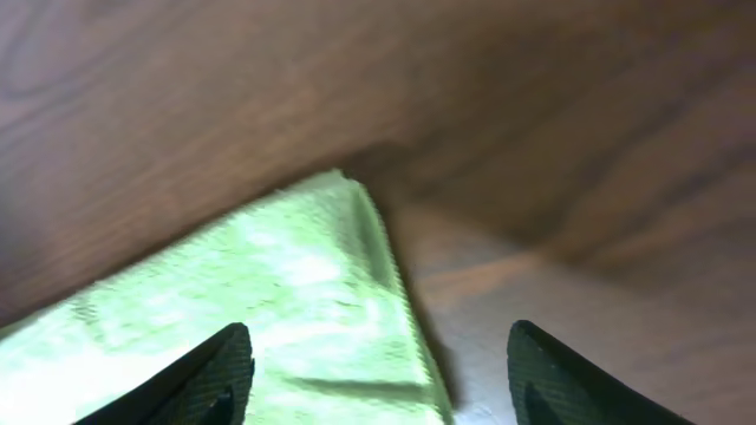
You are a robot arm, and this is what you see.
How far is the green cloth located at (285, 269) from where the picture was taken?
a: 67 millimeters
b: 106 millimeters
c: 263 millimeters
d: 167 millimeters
d
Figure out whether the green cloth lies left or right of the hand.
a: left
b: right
a
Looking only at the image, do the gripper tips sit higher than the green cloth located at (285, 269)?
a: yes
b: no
b
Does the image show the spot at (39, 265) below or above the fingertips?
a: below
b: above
b
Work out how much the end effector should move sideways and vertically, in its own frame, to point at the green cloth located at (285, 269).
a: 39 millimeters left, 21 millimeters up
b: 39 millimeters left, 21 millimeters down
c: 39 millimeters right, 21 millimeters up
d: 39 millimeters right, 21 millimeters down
b
